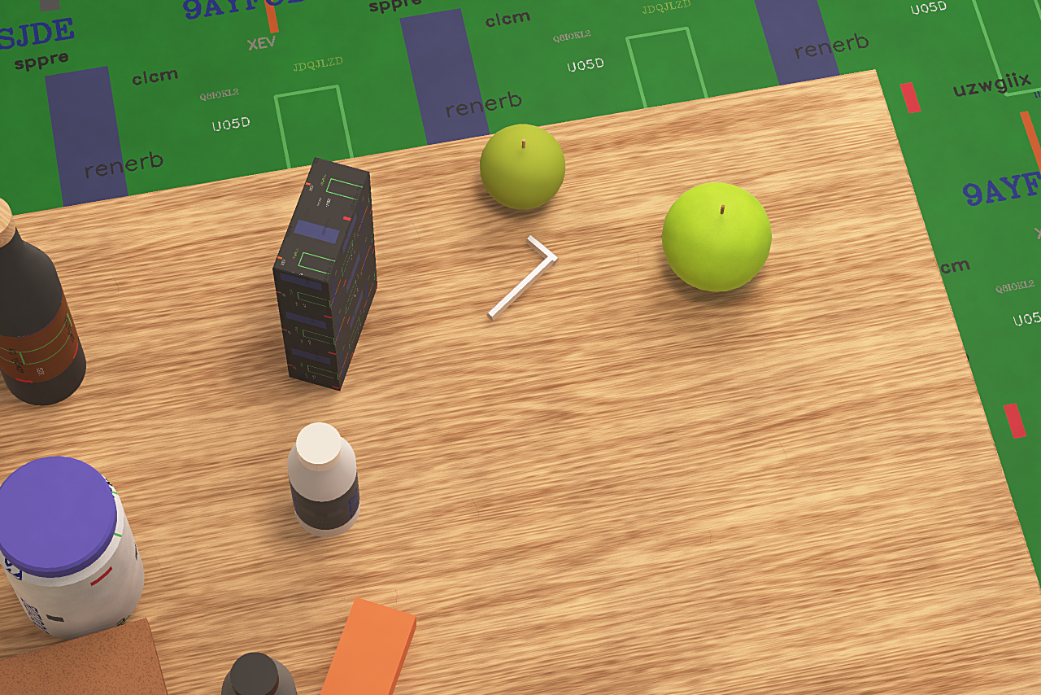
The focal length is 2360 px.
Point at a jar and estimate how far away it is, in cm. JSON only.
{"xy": [68, 548], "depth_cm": 151.2}
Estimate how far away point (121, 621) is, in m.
1.624
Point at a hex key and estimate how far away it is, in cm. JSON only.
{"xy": [527, 279], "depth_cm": 174.8}
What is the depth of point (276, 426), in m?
1.701
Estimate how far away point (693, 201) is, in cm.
170.9
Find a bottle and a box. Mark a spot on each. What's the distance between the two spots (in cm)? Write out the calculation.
Bottle: at (324, 481), depth ≈ 158.5 cm
Box: at (326, 273), depth ≈ 155.9 cm
Gap across the image ≈ 13.8 cm
Depth gap = 158.5 - 155.9 = 2.6 cm
Straight-line distance = sqrt(gap across the image^2 + depth gap^2) = sqrt(13.8^2 + 2.6^2) = 14.0 cm
